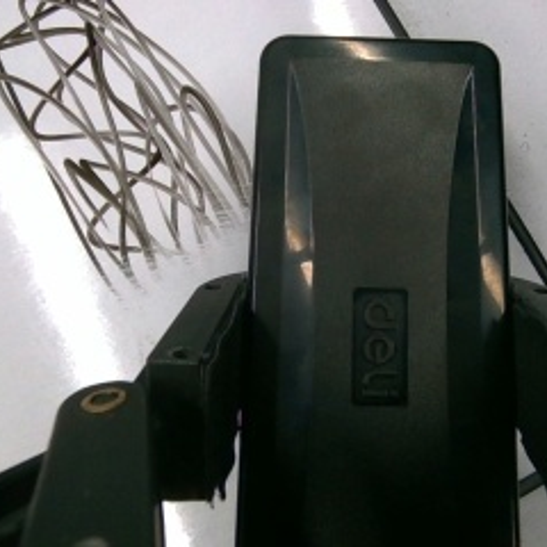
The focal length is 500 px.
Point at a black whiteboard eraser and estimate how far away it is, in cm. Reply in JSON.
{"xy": [374, 297], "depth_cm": 8.0}
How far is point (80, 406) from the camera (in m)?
0.060
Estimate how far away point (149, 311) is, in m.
0.118
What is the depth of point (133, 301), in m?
0.119
